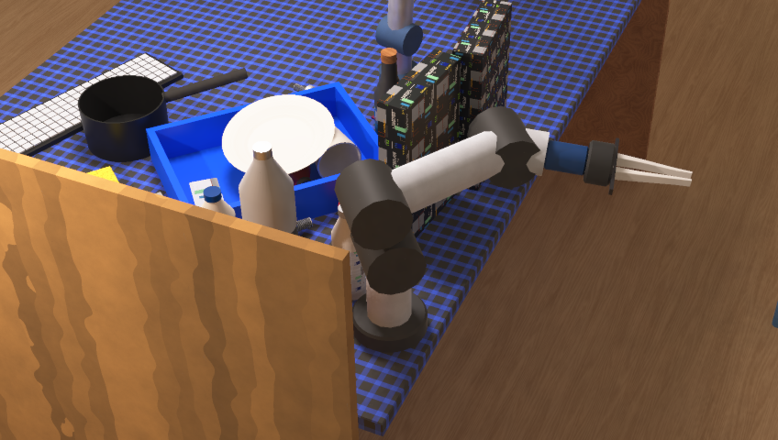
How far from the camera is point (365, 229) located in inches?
69.91

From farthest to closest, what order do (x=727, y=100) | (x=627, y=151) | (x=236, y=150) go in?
(x=727, y=100), (x=627, y=151), (x=236, y=150)

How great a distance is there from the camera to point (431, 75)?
202.9 centimetres

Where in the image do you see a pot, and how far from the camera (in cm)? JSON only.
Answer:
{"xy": [130, 105], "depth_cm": 246.7}

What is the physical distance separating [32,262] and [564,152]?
857mm

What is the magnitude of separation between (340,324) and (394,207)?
0.28 meters

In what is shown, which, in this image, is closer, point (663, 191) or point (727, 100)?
point (663, 191)

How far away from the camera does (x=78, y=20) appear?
433.5 centimetres

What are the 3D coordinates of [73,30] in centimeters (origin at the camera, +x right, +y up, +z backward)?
(-112.6, 67.7, -428.1)

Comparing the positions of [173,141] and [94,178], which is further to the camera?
[173,141]

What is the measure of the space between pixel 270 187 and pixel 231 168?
0.47 metres

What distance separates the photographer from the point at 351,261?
6.520 ft

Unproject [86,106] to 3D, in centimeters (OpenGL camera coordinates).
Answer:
(-60.5, 22.7, -239.7)

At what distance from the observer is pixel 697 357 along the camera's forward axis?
3006mm

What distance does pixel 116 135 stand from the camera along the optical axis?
2.31m

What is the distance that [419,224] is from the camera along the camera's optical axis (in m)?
2.16

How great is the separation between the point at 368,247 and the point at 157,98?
819 mm

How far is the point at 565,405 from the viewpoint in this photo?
2.89 m
